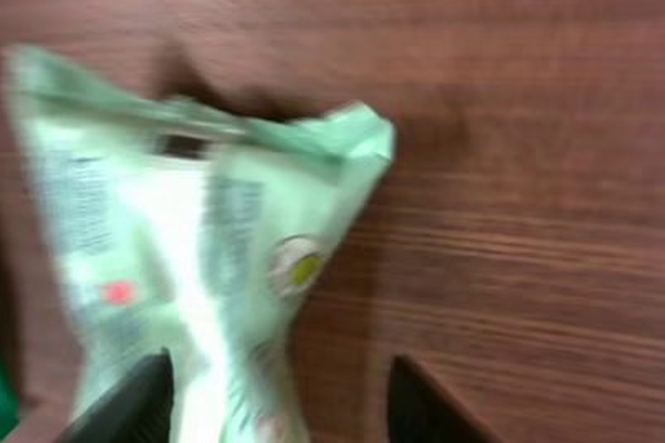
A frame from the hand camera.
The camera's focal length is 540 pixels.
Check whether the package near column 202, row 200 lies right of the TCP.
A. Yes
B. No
B
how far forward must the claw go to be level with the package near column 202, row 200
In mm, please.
18 mm
